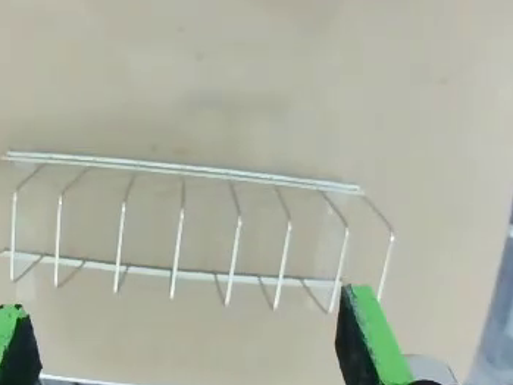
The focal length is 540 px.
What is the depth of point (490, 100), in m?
0.428
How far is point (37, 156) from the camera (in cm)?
42.9
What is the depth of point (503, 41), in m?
0.417
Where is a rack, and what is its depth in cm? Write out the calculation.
Location: (230, 231)
Edges: (168, 296), (181, 165)
Span in the image = sqrt((181 - 168)^2 + (296 - 165)^2) = 132 px
Physical span ≈ 11.4 cm
Distance from the camera = focal length * physical span / span in the image = 540 * 11.4 / 132 = 46.6 cm
